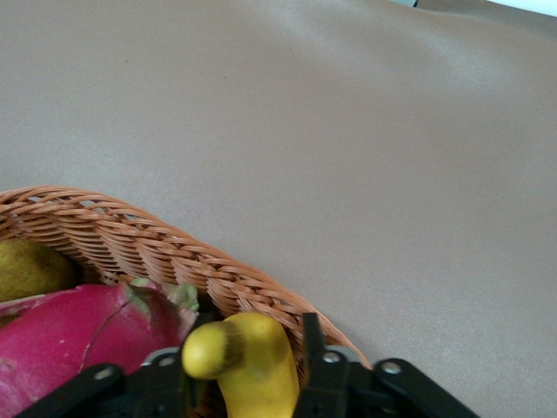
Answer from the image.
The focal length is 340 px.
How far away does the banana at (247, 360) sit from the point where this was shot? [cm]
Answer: ~13.2 cm
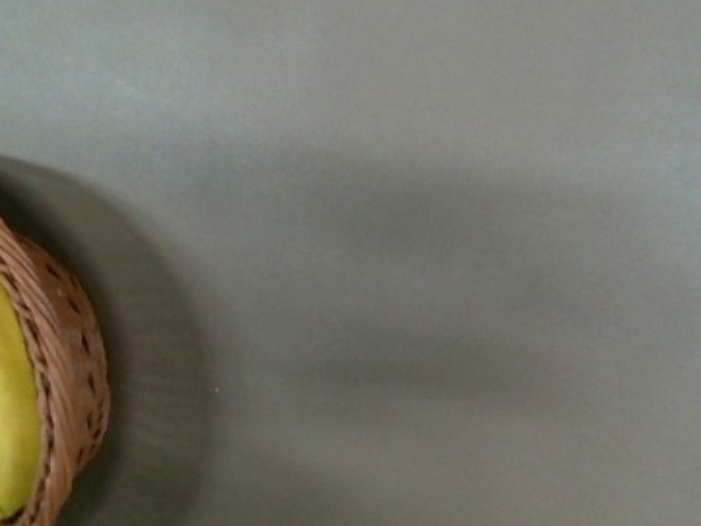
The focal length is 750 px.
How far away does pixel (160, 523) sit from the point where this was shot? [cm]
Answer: ~43.1 cm
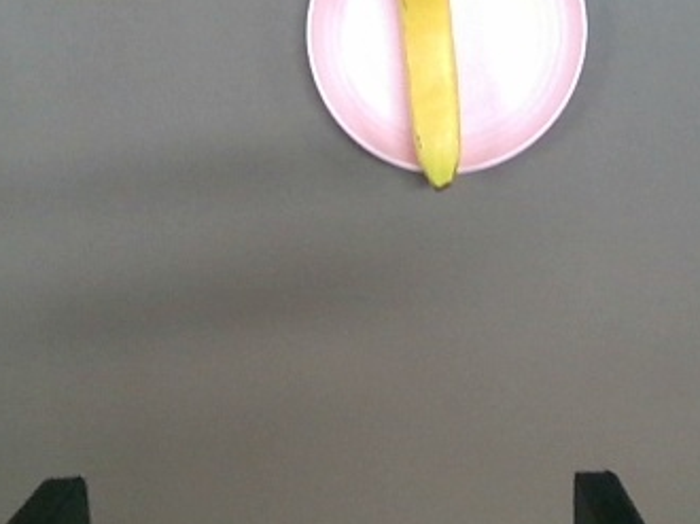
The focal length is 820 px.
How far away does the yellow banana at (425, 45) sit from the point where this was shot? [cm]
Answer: ~54.5 cm
